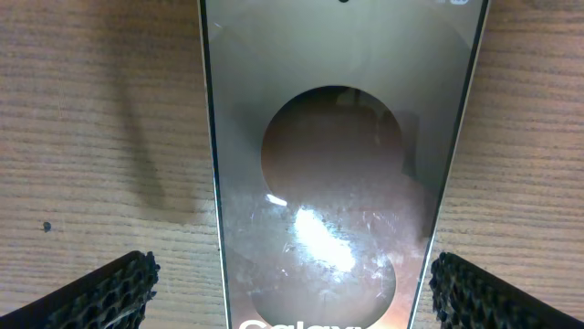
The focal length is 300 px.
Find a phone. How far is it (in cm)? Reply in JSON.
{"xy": [339, 74], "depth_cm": 8.8}
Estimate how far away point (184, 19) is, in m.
0.087
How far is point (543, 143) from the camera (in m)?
0.102
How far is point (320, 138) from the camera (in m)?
0.095
